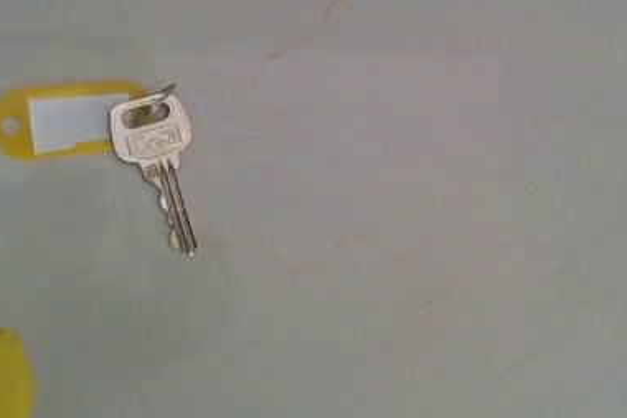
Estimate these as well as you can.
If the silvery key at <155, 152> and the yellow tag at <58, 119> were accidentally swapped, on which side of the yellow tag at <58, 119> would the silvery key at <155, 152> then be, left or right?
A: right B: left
B
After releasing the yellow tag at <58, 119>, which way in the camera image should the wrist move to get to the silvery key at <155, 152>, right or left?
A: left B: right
B
